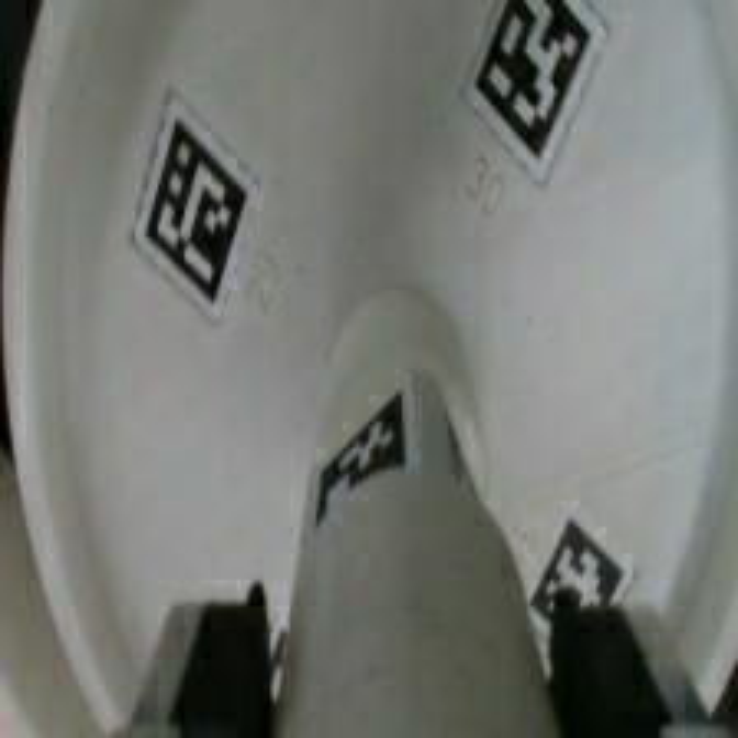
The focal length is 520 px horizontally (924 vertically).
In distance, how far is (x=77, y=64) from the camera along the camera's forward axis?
0.403 ft

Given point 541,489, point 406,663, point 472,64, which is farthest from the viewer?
point 541,489

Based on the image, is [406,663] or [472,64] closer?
[406,663]

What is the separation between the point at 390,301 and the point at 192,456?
0.206 ft

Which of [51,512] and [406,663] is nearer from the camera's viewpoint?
[406,663]

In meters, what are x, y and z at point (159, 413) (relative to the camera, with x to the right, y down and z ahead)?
(-0.061, 0.008, 0.148)

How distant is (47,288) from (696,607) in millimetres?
183

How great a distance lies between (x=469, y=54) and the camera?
0.128 meters

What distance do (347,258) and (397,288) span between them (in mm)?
14

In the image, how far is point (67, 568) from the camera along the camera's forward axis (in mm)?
144

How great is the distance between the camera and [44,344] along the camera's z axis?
5.25 inches

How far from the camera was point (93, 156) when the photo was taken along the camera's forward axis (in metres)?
0.132

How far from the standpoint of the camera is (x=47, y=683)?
14.2 centimetres

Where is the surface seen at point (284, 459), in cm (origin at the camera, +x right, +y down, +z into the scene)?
(-2.6, 1.6, 15.0)

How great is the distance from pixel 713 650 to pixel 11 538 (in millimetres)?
194

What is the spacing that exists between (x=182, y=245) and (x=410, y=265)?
2.38 inches

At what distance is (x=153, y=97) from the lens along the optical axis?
131 millimetres

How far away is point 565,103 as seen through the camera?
0.426 feet

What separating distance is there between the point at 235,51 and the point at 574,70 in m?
0.084

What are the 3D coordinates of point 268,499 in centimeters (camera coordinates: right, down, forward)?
(-3.1, 2.3, 15.3)

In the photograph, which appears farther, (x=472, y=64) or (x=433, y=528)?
(x=472, y=64)

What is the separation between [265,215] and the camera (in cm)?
13.7

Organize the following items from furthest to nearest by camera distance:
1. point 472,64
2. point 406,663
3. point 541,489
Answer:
1. point 541,489
2. point 472,64
3. point 406,663
